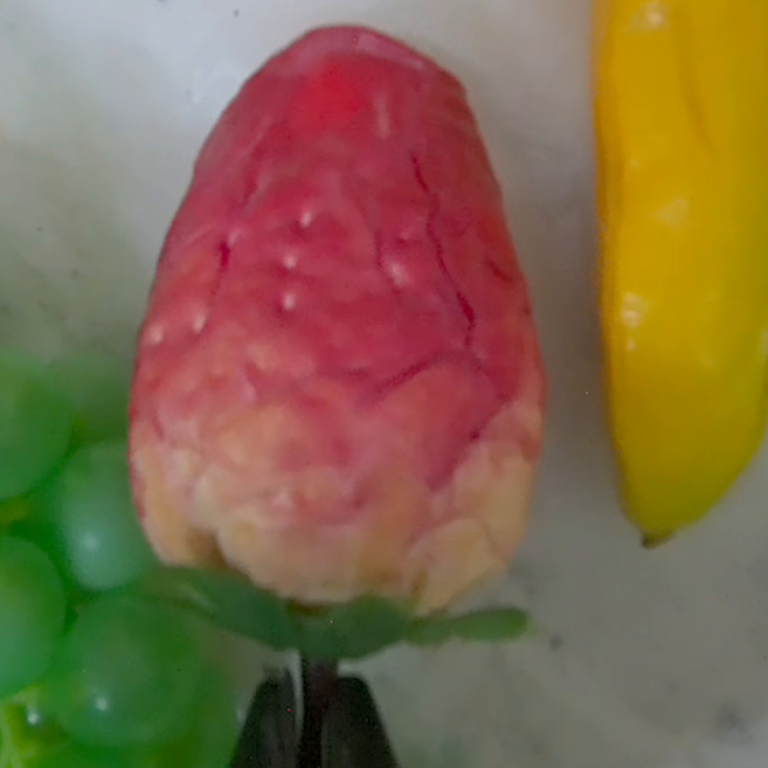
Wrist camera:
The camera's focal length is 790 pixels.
If this image had been mistakenly mirrored left-to-right, on which side of the yellow banana would the red strawberry at [332, 320] appear, left or right?
A) left
B) right
B) right
To give the red strawberry at [332, 320] more sideways clearance from the yellow banana, which way should the red strawberry at [332, 320] be slid in the image, right or left?
A) left
B) right
A) left
